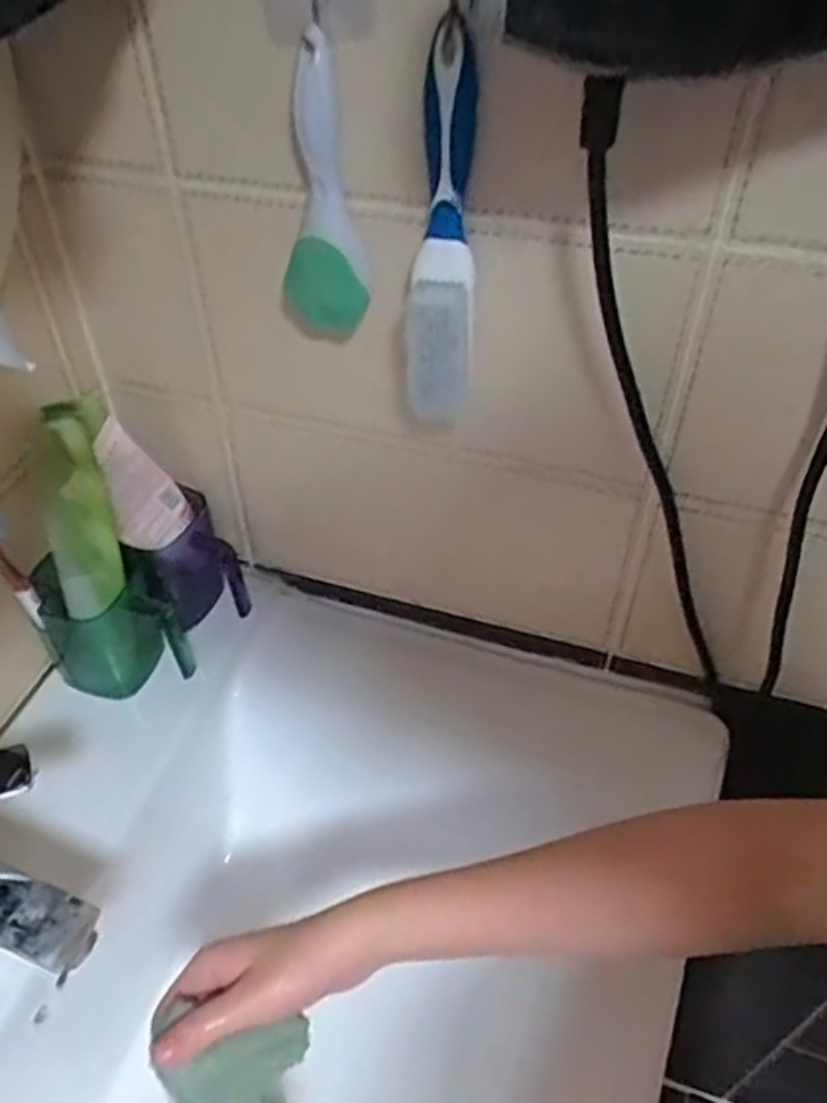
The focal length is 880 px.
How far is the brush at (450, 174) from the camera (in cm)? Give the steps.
Edge pixels: (445, 11), (437, 425)
True size across the view: about 20.9 cm
Apparent size = sqrt((445 - 437)^2 + (425 - 11)^2) = 414 px
Distance from the camera = focal length * true size / apparent size = 880 * 20.9 / 414 = 44.4 cm
